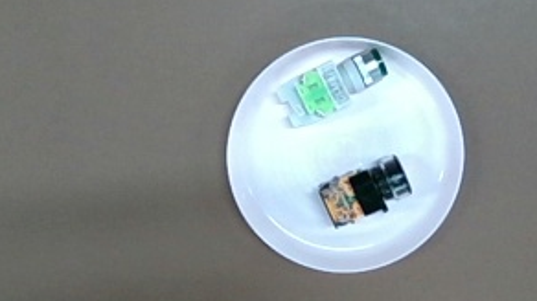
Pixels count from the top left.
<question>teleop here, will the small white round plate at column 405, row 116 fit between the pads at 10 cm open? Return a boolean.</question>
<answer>False</answer>
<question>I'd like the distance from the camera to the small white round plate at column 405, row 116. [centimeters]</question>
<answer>Approximately 56.4 cm</answer>
